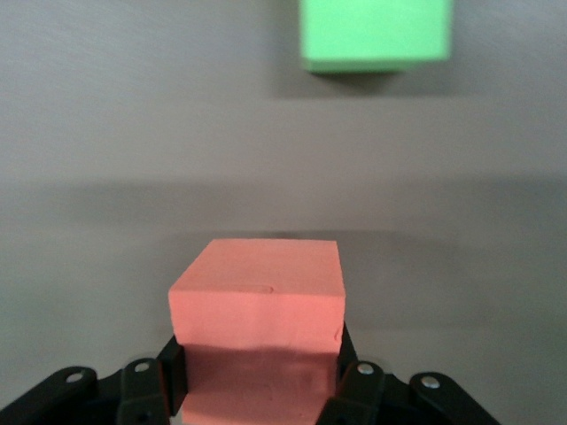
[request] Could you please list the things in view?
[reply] There is a pinkish-orange block between black gripper fingers, a green block at the top, and a plain grey surface.
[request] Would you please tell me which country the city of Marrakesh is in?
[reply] Marrakesh is in Morocco.
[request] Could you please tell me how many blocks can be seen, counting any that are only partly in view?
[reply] Two blocks
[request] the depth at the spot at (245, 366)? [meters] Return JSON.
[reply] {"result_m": 0.122}
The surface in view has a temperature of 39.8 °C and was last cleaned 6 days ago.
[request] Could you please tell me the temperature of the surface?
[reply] 39.8 °C
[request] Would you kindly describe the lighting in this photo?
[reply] The lighting is soft and uneven, with shadows falling across the scene.
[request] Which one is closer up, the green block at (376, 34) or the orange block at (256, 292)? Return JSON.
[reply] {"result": "orange block"}
